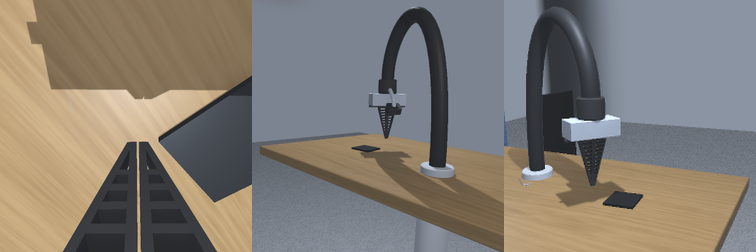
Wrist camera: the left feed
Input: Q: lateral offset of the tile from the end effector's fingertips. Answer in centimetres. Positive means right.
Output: 6.9
